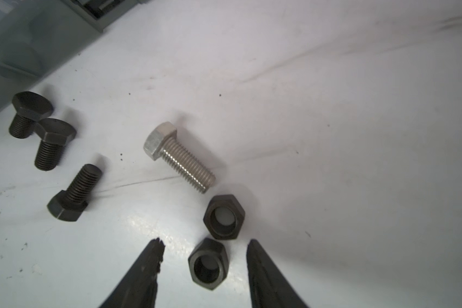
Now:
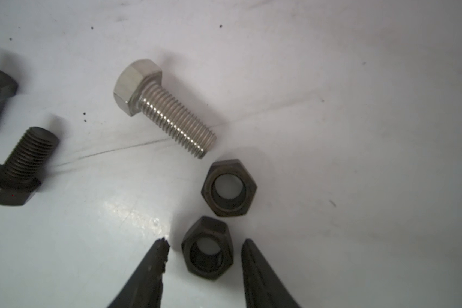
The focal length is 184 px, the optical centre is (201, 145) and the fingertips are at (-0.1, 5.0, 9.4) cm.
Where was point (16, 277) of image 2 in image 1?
[64, 276]
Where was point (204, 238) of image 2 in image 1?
[205, 255]
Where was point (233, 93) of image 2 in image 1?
[229, 144]
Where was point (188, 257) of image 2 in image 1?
[192, 269]
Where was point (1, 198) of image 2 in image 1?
[64, 215]
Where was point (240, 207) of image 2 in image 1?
[231, 233]
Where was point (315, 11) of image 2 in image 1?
[289, 86]
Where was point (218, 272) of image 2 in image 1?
[216, 283]
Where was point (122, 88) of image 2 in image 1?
[149, 144]
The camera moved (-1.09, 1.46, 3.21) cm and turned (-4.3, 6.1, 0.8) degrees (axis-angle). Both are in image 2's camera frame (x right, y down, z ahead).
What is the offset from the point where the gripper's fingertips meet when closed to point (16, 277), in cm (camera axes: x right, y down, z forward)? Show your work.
Same point in image 1: (64, 276)
Lens distortion: small
With the camera's turn undone = (64, 276) rotated by (4.3, -6.1, -0.8) degrees = (41, 269)
Parallax in x = 41 - 16 = 25 px
Pixels from centre = 41 - 201 = -160 px
Depth = (focal length * move right - pixels from centre * move ahead) / parallax = (184 * (-1.09) - (-160) * 3.21) / 25 = (-200.56 - (-513.6)) / 25 = 313.04 / 25 = 12.5 cm
Right of the camera ≈ -12.6 cm
Down from the camera ≈ 8.5 cm
Offset = (right, down, depth) - fingertips = (-12.6, 8.5, 12.5) - (-0.1, 5.0, 9.4) = (-12.5, 3.5, 3.1) cm
Would closing now pinch that exact spot? no
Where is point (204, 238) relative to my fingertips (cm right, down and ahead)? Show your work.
Same point in image 1: (205, 255)
Lens distortion: small
With the camera's turn undone = (205, 255) rotated by (4.3, -6.1, -0.8) degrees = (187, 237)
Parallax in x = 187 - 204 = -17 px
Pixels from centre = 187 - 201 = -14 px
Depth = (focal length * move right - pixels from centre * move ahead) / parallax = (184 * (-1.09) - (-14) * 3.21) / (-17) = (-200.56 - (-44.94)) / (-17) = -155.62 / (-17) = 9.2 cm
Right of the camera ≈ 0.1 cm
Down from the camera ≈ 4.4 cm
Offset = (right, down, depth) - fingertips = (0.1, 4.4, 9.2) - (-0.1, 5.0, 9.4) = (0.2, -0.6, -0.2) cm
Would closing now pinch that exact spot? yes
